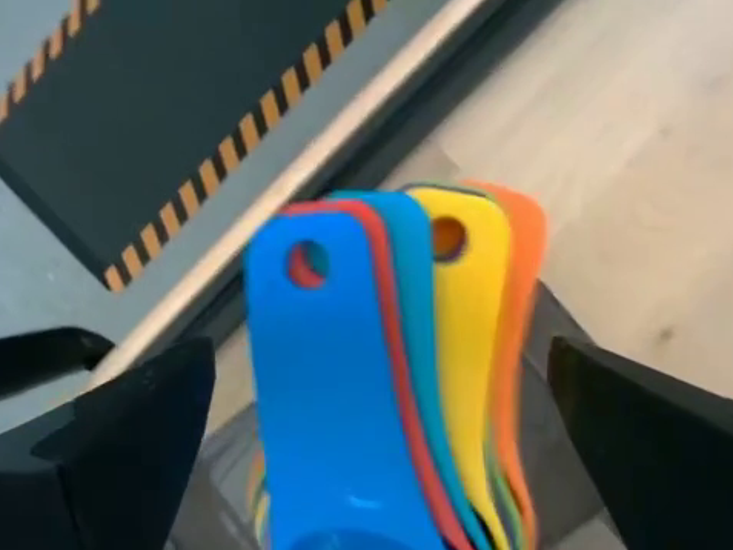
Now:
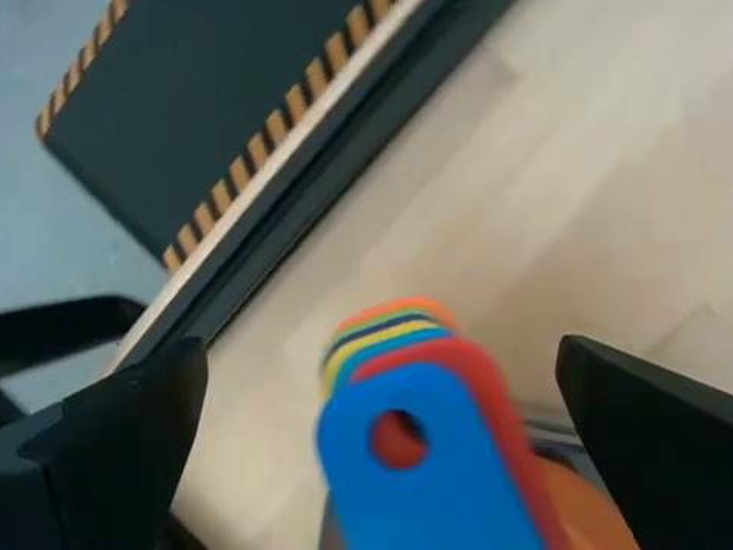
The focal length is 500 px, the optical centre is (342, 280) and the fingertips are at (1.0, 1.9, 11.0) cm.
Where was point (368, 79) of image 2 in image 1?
[347, 149]
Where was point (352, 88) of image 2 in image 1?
[334, 157]
